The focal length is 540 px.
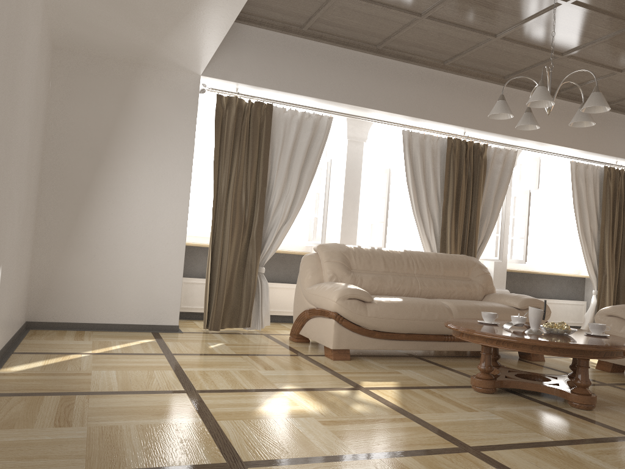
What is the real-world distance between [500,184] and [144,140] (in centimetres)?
402

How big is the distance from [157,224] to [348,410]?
2.70 metres

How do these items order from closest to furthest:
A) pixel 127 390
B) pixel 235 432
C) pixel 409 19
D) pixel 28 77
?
pixel 235 432, pixel 127 390, pixel 28 77, pixel 409 19

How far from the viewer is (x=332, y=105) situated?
5480 mm

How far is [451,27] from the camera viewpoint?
189 inches

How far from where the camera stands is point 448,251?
5.93m

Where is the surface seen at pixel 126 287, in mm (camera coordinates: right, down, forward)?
(-1585, 455, 4616)

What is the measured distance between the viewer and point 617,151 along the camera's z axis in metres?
6.77

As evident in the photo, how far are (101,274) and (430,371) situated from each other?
278cm

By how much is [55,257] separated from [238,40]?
250 centimetres

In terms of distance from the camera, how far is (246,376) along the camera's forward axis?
10.8 feet

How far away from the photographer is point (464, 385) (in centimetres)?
354

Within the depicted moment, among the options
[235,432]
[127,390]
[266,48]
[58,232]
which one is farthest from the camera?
[266,48]

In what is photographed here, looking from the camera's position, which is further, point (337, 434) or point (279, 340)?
point (279, 340)

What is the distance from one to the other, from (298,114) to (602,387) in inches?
139

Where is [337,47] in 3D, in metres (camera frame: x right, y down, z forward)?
(0.25, -1.86, 5.37)

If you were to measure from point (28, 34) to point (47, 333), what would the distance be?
2.26 meters

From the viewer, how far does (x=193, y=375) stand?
3.21 m

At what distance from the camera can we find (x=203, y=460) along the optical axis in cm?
193

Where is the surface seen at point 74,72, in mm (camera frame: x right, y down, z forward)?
(-1974, -1337, 4483)

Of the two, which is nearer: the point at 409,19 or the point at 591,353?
the point at 591,353

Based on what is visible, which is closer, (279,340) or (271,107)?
(279,340)

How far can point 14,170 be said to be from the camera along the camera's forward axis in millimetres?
3092
